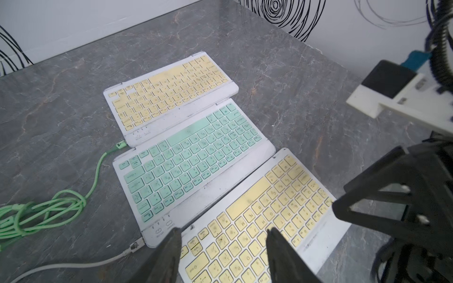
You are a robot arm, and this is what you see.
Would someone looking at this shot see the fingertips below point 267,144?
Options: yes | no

yes

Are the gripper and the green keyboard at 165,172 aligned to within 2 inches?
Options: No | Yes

No

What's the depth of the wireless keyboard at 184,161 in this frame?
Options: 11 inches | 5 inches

11 inches

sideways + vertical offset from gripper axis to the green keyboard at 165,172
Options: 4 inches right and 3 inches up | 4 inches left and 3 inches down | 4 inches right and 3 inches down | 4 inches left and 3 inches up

4 inches left and 3 inches down

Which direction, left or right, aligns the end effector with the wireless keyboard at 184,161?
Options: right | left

left

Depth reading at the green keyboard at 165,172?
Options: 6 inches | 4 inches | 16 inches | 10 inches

10 inches

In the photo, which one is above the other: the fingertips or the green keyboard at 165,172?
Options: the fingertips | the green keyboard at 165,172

the green keyboard at 165,172

